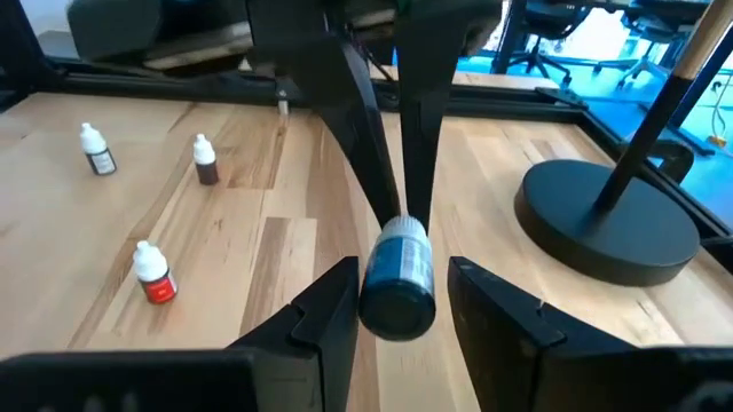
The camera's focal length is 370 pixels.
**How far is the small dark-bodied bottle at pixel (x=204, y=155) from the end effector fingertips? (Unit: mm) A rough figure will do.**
290

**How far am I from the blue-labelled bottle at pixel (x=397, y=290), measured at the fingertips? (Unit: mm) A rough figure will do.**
21

